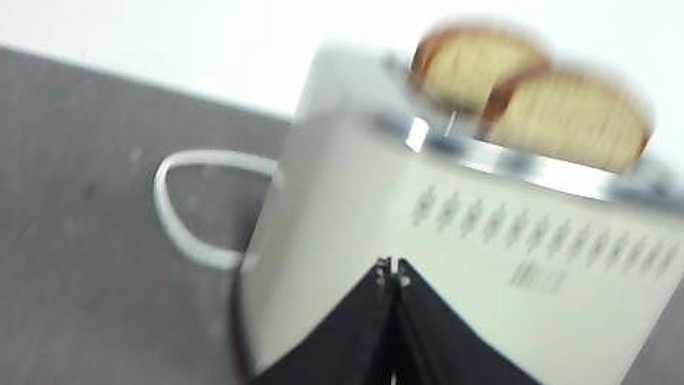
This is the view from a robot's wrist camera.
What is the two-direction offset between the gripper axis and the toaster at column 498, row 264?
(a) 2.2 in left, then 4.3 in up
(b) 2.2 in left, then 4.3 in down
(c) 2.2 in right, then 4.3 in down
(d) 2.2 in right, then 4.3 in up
(c) 2.2 in right, then 4.3 in down

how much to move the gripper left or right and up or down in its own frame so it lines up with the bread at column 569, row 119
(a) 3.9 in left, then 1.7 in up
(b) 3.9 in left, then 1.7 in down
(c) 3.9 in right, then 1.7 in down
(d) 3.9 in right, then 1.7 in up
(c) 3.9 in right, then 1.7 in down

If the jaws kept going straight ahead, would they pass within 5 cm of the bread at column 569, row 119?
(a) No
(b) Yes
(a) No

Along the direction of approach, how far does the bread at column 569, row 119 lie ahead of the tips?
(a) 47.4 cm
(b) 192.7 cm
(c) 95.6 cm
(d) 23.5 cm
(d) 23.5 cm

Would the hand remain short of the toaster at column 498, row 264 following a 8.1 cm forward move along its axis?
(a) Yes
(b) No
(a) Yes

